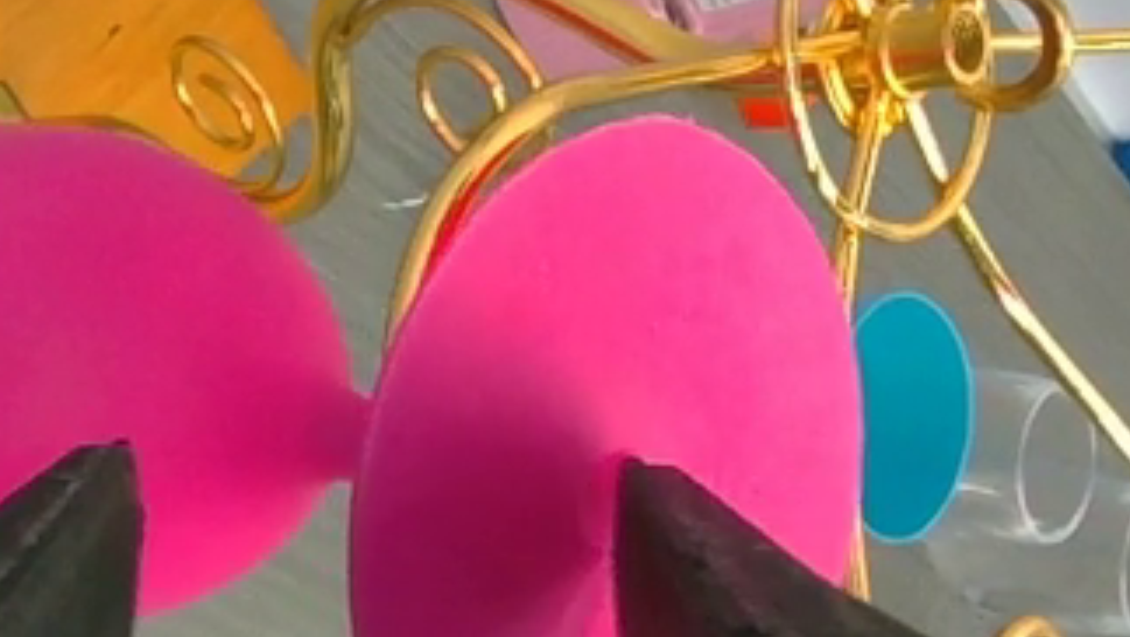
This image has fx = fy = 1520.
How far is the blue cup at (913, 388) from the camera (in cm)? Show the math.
Actual size ~ 8.2 cm
Endpoints: (910, 294), (920, 532)
Size in the image = sqrt((920 - 910)**2 + (532 - 294)**2) = 238 px
Depth = focal length * actual size / size in the image = 1520 * 8.2 / 238 = 52.4 cm
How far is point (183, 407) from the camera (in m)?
0.186
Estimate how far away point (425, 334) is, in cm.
13.3
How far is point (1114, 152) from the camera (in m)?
0.971
